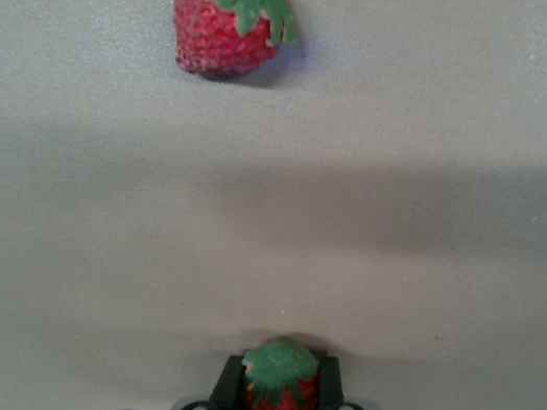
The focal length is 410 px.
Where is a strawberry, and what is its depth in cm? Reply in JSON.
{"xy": [231, 24], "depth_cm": 10.3}
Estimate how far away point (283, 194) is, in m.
0.14
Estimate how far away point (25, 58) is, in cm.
13.3
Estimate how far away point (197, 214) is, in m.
0.14
